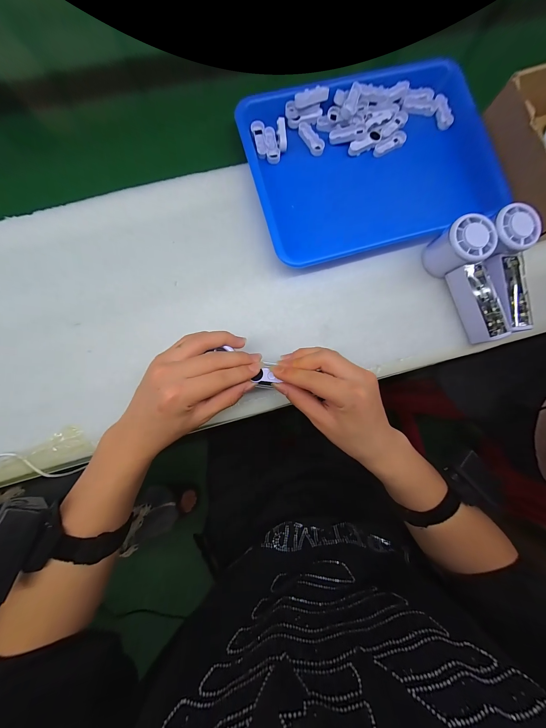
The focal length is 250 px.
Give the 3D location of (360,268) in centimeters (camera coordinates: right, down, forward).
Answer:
(12.5, -13.7, 35.0)

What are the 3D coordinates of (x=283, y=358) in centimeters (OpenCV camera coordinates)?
(1.2, -0.7, 28.1)

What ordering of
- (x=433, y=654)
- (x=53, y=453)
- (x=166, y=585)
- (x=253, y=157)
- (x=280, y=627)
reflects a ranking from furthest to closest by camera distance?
(x=166, y=585) → (x=253, y=157) → (x=53, y=453) → (x=280, y=627) → (x=433, y=654)

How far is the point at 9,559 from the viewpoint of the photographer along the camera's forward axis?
1.262 ft

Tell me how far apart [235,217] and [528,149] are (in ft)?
1.27

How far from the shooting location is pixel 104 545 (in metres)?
0.24

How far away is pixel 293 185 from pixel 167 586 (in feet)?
3.97

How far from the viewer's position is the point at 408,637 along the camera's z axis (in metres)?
0.20

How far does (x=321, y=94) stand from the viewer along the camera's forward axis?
13.34 inches

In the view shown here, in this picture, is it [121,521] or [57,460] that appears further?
[57,460]

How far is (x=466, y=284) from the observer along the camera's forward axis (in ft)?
1.04

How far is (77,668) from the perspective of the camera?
0.20 metres

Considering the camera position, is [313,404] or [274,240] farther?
[274,240]

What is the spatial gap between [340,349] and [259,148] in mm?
310

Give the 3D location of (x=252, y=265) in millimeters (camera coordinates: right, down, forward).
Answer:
(-28, -134, 335)

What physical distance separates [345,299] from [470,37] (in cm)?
58.9

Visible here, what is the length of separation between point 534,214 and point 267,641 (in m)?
0.55

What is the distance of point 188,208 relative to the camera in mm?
348

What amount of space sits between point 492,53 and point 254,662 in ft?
3.06

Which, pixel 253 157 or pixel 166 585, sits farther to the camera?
pixel 166 585

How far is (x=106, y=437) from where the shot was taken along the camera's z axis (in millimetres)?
250

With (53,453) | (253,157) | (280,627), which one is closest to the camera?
(280,627)

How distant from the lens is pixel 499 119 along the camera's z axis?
332 millimetres
